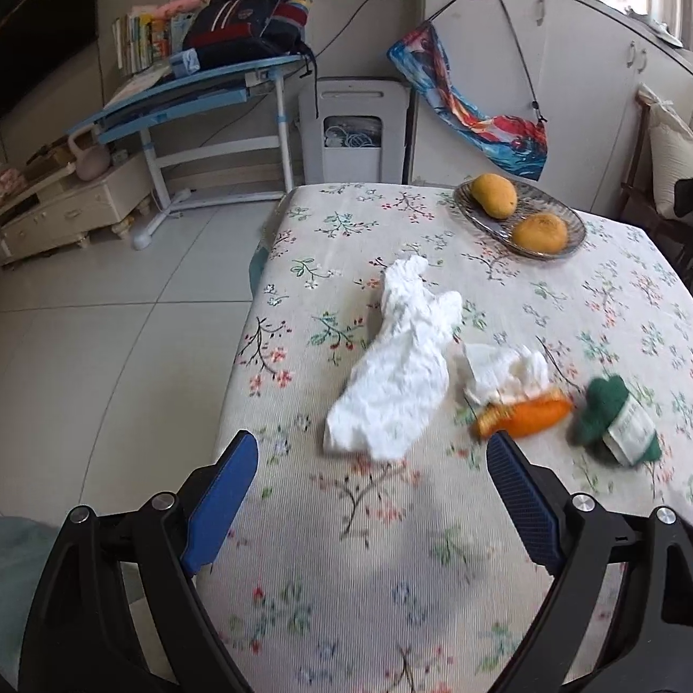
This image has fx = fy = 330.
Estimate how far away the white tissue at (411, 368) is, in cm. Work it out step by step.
Real size ≈ 4.7 cm
Opposite edges: (367, 350), (448, 383)
Size in the image = sqrt((448 - 367)^2 + (383 - 350)^2) = 87 px
Depth = focal length * real size / size in the image = 330 * 4.7 / 87 = 17.8 cm
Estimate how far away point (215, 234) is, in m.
1.029
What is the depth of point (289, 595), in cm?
11.4
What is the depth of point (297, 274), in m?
0.239
